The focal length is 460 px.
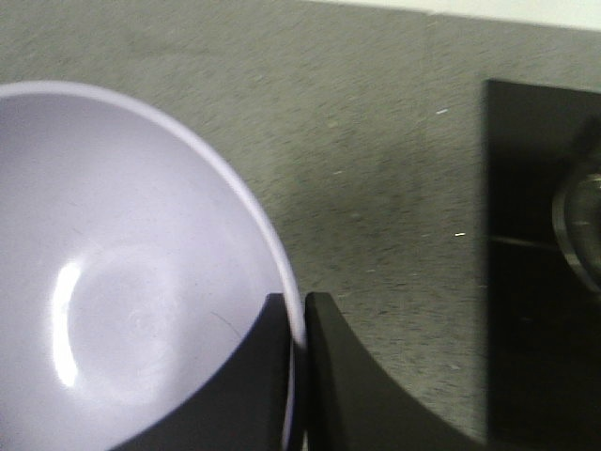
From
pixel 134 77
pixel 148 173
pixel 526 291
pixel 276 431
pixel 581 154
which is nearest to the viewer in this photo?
pixel 276 431

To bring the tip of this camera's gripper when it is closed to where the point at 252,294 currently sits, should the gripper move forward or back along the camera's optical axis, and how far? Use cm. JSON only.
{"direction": "forward", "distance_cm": 1.9}

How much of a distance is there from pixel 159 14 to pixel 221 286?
0.53 m

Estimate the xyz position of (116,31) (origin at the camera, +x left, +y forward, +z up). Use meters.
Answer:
(0.221, 0.564, 0.215)

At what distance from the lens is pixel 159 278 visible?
0.15 m

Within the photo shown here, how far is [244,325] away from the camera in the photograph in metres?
0.14

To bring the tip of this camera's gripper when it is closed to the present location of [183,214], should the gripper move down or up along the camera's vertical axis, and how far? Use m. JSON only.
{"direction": "up", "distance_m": 0.029}

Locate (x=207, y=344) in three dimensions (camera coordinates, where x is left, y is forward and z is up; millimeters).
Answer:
(29, 145, -42)

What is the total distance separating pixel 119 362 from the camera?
0.495ft

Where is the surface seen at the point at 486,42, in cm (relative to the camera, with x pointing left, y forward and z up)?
(-20.6, 52.2, 18.6)

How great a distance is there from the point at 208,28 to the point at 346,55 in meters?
0.17

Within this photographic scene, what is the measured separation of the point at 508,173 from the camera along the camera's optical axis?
0.43 m

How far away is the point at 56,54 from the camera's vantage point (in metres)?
0.55

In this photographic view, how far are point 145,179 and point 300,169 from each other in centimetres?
31.0

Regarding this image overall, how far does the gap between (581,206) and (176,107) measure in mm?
397

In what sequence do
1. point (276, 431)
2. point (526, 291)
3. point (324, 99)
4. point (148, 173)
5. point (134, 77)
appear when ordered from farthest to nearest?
point (134, 77) > point (324, 99) > point (526, 291) > point (148, 173) > point (276, 431)

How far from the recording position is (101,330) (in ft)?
0.50

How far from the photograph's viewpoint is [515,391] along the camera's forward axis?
338 mm

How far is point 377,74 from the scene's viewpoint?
1.649 ft

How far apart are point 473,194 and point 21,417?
379mm

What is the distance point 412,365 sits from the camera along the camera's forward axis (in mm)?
351

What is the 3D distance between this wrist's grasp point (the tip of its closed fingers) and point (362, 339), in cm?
25.6

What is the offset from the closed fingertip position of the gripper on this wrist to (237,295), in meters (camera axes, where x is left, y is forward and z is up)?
(0.019, 0.021, 0.004)

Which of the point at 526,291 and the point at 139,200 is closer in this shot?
the point at 139,200

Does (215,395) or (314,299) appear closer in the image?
(215,395)

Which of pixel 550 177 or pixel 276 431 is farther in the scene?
pixel 550 177

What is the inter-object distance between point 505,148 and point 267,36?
0.29 m
